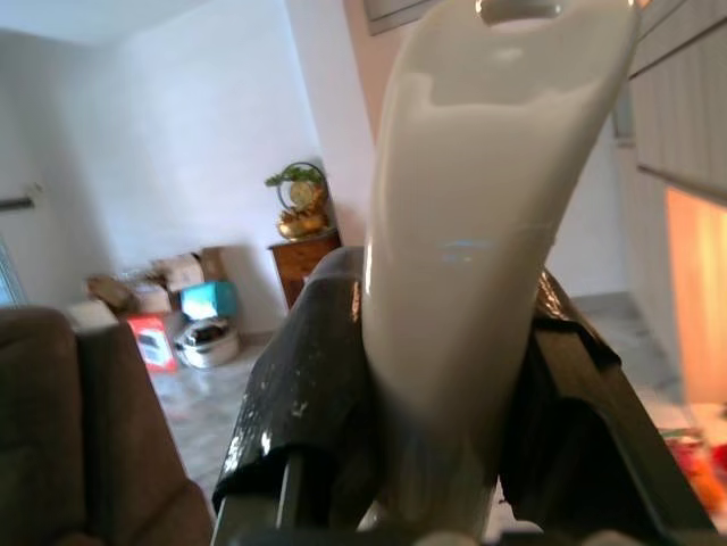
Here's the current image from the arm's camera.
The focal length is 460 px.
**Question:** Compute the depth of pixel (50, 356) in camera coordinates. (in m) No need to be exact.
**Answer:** 0.83 metres

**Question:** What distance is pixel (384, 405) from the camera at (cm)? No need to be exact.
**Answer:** 6 centimetres

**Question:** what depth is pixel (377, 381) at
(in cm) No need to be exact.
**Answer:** 6 centimetres

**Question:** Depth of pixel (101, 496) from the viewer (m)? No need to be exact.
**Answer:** 0.85 metres

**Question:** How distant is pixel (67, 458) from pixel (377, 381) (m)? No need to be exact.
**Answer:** 0.98 metres

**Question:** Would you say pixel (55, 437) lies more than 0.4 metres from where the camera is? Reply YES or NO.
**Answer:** YES

